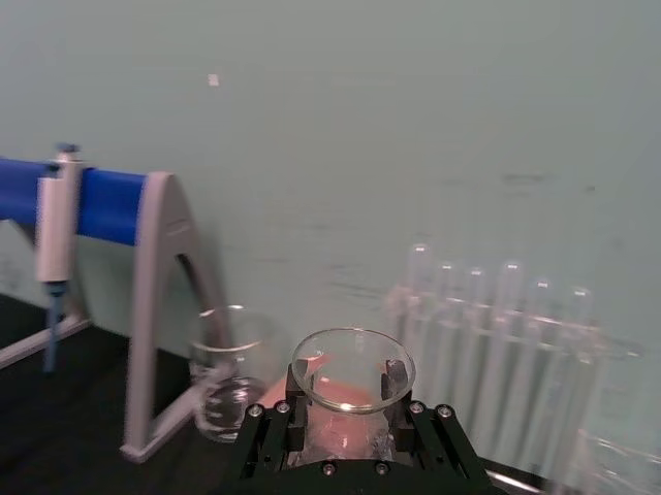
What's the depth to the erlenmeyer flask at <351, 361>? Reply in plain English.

The camera is separated from the erlenmeyer flask at <351, 361> by 165 millimetres.

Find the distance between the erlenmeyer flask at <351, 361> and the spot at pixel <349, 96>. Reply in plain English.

The erlenmeyer flask at <351, 361> and the spot at pixel <349, 96> sit about 271 millimetres from each other.

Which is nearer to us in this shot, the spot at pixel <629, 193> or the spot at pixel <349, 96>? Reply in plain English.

Comparing the spot at pixel <629, 193> with the spot at pixel <349, 96>, the nearer to the camera is the spot at pixel <629, 193>.

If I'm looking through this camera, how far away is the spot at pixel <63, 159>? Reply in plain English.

The distance from the camera to the spot at pixel <63, 159> is 391 millimetres.

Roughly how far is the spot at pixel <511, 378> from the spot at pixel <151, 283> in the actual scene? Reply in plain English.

As the crow flies, the spot at pixel <511, 378> to the spot at pixel <151, 283> is 344 millimetres.

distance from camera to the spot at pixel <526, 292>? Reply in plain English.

The spot at pixel <526, 292> has a depth from the camera of 345 millimetres.

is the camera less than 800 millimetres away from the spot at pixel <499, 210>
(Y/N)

Y.

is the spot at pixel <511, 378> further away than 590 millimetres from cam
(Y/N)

N.

